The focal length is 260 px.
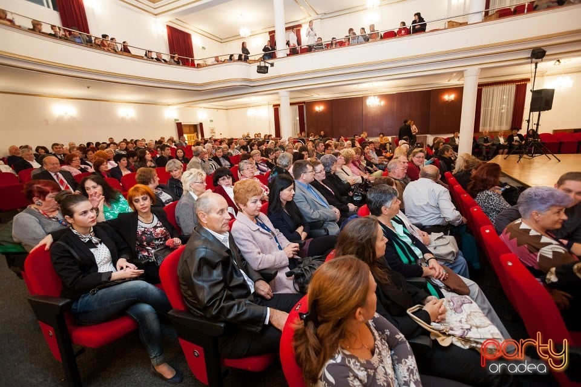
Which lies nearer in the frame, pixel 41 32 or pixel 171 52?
pixel 41 32

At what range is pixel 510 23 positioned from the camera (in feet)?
21.9

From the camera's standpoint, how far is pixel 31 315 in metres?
2.30

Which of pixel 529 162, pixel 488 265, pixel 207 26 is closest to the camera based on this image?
pixel 488 265

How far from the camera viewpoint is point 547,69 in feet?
30.8

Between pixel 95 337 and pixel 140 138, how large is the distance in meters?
13.2

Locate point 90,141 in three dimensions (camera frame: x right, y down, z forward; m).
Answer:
(-8.24, -2.13, 10.80)

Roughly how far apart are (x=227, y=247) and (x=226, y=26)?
1600cm

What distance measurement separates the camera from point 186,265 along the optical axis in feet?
4.30

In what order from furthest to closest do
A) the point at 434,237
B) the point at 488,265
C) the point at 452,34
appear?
the point at 452,34, the point at 488,265, the point at 434,237

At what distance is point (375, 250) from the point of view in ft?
4.46

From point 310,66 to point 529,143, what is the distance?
685cm

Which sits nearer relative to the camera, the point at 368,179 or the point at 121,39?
the point at 368,179

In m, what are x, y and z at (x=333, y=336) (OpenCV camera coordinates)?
(0.14, 0.46, 0.85)

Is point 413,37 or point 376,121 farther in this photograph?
point 376,121

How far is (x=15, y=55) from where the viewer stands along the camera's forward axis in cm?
593

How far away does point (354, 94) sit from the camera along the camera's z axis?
13422 mm

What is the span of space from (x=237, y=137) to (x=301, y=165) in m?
15.6

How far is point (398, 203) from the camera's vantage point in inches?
73.9

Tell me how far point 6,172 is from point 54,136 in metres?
5.94

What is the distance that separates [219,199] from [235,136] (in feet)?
56.1

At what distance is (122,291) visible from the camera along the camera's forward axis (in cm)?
161

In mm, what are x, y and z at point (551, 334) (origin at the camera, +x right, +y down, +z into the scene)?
(1225, 661, 1232)
